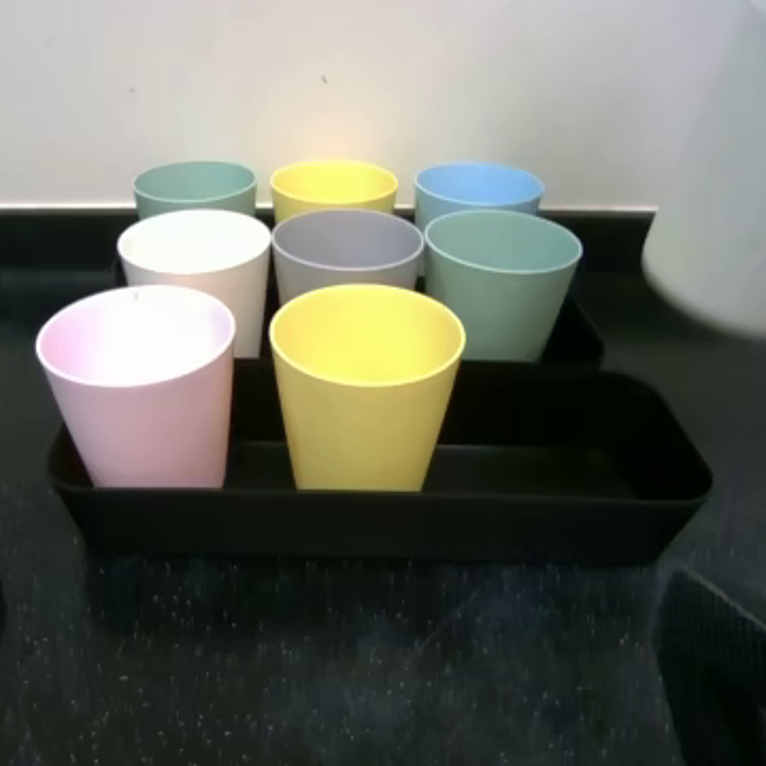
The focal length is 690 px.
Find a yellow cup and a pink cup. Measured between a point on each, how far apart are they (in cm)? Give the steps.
Yellow cup: at (367, 339), depth ≈ 30.7 cm
Pink cup: at (135, 343), depth ≈ 30.8 cm
Offset in the image plane ≈ 10.3 cm
Depth offset = 30.8 − 30.7 = 0.1 cm
Distance = √(offset in the image plane² + depth offset²) = √(10.3² + 0.1²) = 10.3 cm
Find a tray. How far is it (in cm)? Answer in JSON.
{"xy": [571, 475], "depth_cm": 32.7}
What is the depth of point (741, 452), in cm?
34.3
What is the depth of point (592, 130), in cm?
44.6
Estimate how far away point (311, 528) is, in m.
0.272
